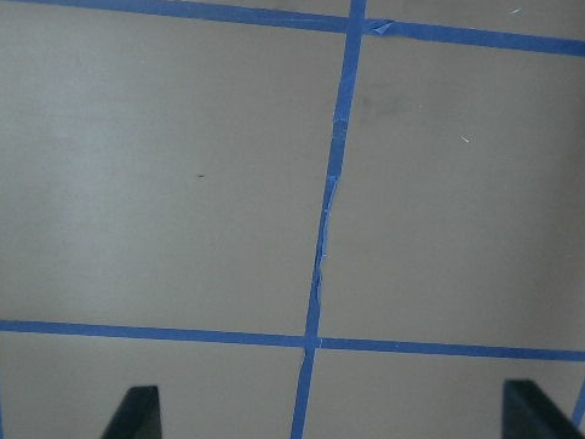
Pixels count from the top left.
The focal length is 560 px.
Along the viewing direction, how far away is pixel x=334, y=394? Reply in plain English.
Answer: It's about 0.461 m away.
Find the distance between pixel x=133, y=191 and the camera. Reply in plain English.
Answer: Maybe 0.385 m.
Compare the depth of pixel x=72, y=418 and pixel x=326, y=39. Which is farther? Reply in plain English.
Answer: Pixel x=72, y=418 is further away.
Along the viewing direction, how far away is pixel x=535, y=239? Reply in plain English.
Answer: The depth is 0.419 m.
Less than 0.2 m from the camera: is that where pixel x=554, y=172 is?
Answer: No
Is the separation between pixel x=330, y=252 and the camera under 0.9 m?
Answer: Yes
